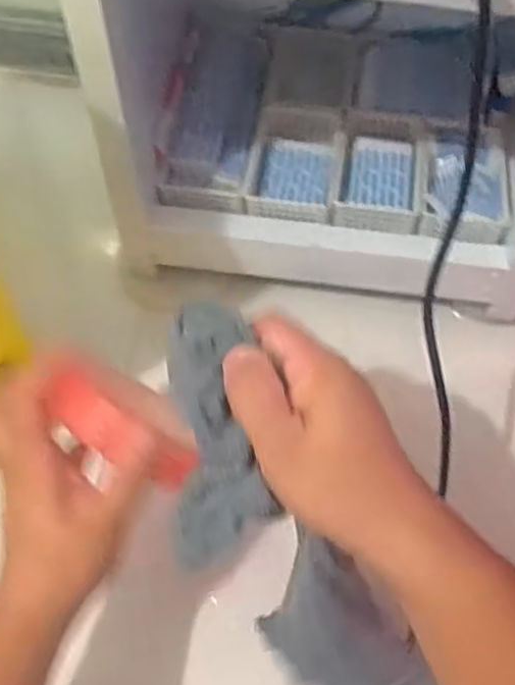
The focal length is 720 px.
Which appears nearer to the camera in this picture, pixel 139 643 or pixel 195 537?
pixel 195 537

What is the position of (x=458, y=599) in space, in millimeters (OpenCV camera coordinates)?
(90, 115, 324)

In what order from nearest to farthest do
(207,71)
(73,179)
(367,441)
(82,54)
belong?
(367,441)
(82,54)
(207,71)
(73,179)

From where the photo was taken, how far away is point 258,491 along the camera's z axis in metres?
0.349

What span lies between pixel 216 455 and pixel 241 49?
1.580ft

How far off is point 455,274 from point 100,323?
1.090 ft

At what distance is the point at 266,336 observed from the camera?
1.213ft

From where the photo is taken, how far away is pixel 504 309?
622mm

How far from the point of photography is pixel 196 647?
529 millimetres

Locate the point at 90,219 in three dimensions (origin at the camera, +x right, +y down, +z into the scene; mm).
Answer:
(-166, -124, 731)

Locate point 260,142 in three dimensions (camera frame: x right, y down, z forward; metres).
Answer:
(0.003, -0.183, 0.650)

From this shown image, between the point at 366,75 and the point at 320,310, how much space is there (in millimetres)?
248

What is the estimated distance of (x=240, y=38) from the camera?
2.320 ft

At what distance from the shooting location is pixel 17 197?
2.396ft

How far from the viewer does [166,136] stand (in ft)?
2.084

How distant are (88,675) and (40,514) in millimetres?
259

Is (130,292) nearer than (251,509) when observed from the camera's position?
No

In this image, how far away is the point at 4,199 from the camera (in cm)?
72.6

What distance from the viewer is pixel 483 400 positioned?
616 millimetres

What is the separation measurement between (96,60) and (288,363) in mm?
253

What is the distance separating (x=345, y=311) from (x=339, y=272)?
43mm

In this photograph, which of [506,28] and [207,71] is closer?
[506,28]

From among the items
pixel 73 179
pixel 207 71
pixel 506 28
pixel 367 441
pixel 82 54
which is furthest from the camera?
pixel 73 179
